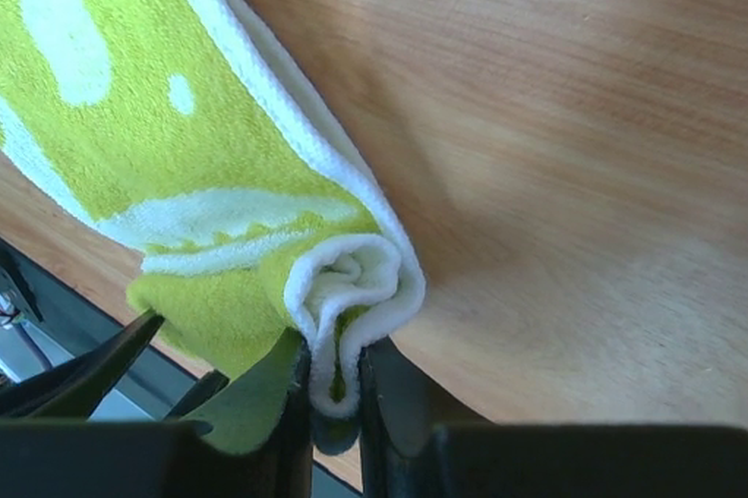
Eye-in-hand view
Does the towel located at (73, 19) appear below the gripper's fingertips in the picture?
No.
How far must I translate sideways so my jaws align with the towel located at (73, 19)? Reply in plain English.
6.3 cm left, approximately.
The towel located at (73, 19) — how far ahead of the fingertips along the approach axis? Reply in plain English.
I'd say 4.7 cm.
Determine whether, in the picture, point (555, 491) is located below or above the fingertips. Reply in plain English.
In the picture, point (555, 491) is below the fingertips.
